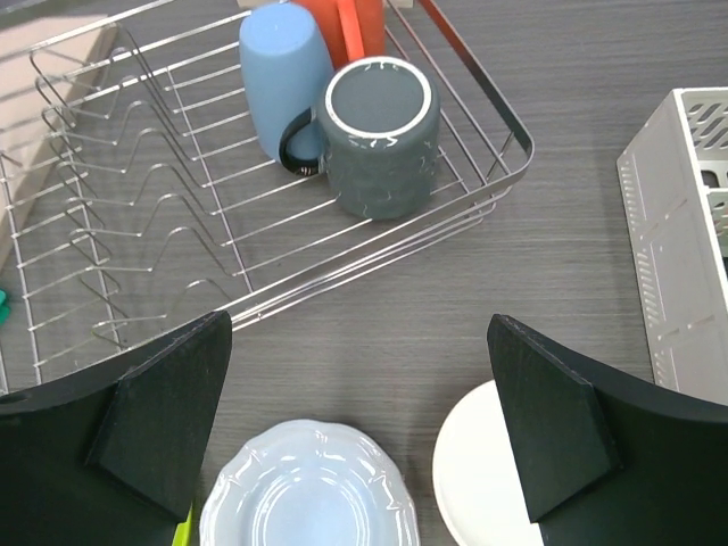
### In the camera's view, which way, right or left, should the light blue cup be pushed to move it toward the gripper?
right

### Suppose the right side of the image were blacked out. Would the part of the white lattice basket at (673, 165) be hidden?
yes

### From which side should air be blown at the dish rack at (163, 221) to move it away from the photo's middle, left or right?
right

